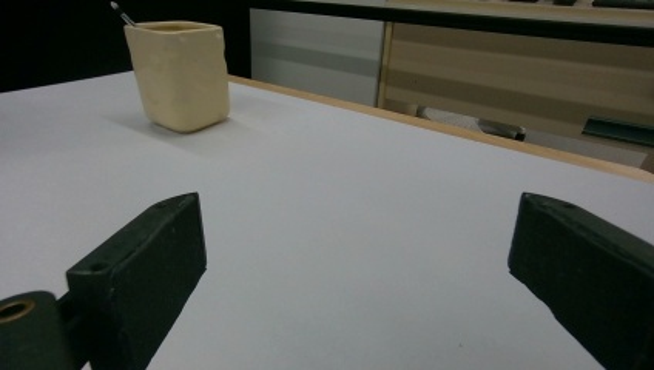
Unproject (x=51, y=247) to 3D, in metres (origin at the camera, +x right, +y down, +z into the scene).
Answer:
(-0.179, 0.041, 0.217)

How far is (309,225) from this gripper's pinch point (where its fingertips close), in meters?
0.139

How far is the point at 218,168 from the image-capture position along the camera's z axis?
0.318 metres

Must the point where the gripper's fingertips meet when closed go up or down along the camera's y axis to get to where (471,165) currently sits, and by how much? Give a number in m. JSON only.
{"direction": "up", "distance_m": 0.026}

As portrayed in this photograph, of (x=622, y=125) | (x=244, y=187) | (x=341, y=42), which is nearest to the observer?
(x=244, y=187)

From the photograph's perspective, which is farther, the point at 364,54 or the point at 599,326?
the point at 364,54

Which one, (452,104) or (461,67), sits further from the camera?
(452,104)

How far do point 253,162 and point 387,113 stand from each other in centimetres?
28.2

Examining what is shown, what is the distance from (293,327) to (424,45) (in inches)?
56.20

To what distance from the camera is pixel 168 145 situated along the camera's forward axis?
0.357 meters

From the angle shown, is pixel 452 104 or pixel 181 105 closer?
pixel 181 105

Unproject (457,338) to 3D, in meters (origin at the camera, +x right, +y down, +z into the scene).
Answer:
(0.068, 0.080, 0.172)

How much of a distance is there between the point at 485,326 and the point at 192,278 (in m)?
0.162

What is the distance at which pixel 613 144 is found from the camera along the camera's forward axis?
1.177 metres

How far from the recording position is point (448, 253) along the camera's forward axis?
0.745 feet

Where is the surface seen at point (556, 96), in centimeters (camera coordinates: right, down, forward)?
(83.3, -32.0, 120.6)

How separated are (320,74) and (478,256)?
155.9cm

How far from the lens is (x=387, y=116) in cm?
52.7

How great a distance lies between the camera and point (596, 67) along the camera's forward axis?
1105 millimetres

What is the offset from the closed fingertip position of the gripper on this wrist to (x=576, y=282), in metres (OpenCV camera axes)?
(0.041, 0.013, -0.046)

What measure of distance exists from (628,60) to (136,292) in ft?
4.793

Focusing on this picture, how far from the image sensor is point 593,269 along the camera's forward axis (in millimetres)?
63

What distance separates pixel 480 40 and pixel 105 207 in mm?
1371

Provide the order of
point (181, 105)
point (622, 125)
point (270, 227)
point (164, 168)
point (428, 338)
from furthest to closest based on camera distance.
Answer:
1. point (622, 125)
2. point (181, 105)
3. point (164, 168)
4. point (270, 227)
5. point (428, 338)

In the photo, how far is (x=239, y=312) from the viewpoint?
0.181 metres

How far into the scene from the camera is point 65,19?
0.862 metres

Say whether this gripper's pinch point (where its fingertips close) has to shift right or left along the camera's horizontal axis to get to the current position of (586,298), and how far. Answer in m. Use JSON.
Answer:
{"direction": "right", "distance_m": 0.042}
